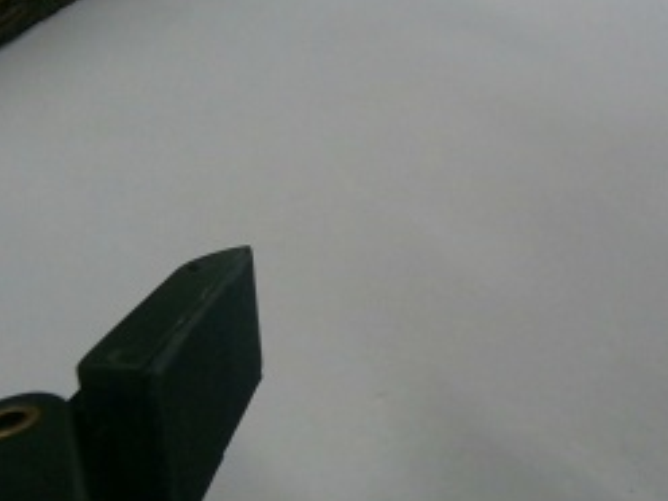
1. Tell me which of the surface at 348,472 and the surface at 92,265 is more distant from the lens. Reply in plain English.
Looking at the surface at 348,472 and the surface at 92,265, the one further back is the surface at 92,265.
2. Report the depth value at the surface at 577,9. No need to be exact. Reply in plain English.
The depth of the surface at 577,9 is 10 in.
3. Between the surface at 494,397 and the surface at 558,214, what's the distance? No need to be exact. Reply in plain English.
The surface at 494,397 and the surface at 558,214 sit about 3 in from each other.
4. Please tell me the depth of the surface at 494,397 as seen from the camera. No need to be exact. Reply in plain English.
The camera sees the surface at 494,397 at a depth of 7 in.
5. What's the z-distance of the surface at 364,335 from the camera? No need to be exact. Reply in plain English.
In camera coordinates, the surface at 364,335 has a depth of 8 in.
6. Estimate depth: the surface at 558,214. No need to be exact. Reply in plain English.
The image puts the surface at 558,214 at a depth of 8 in.
